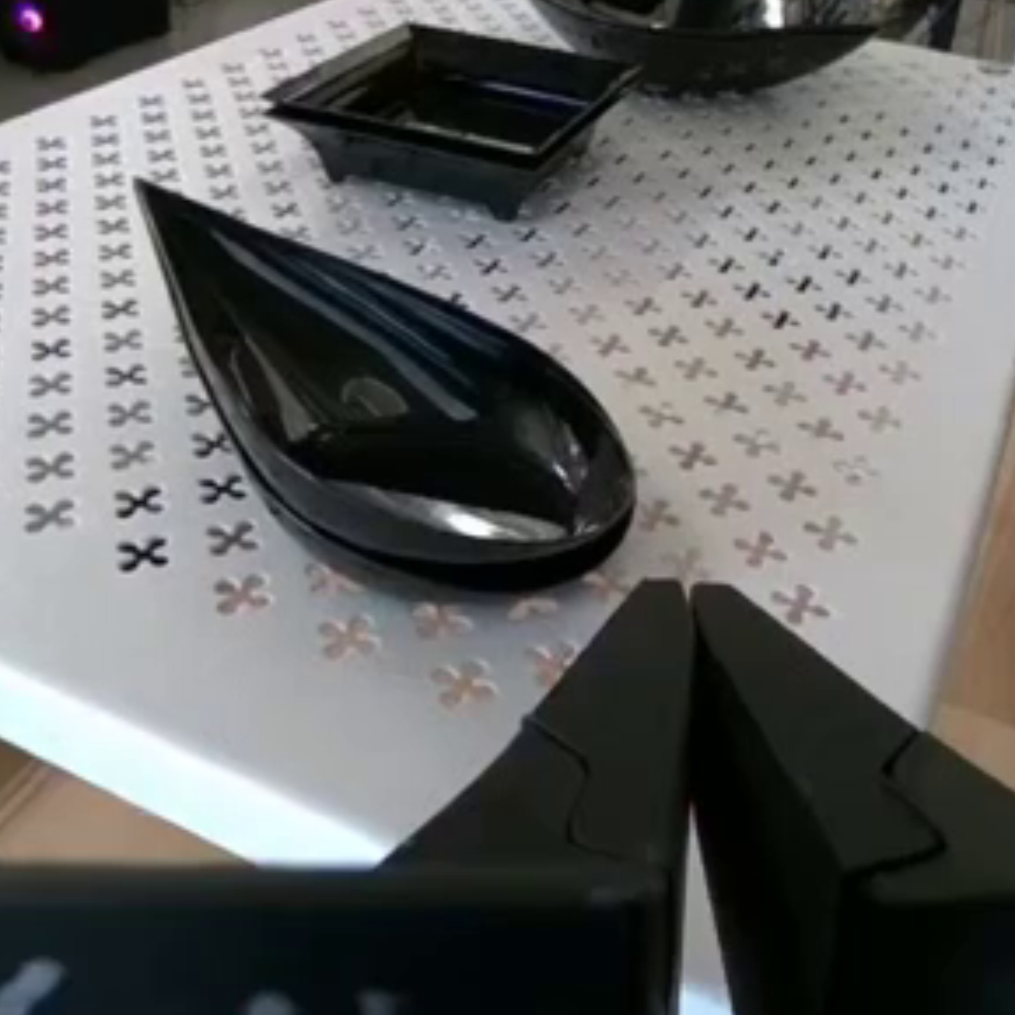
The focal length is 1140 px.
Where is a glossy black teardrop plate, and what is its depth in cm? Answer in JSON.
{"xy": [425, 439], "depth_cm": 16.1}
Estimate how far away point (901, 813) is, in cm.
6.4
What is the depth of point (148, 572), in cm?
14.8
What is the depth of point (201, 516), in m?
0.158
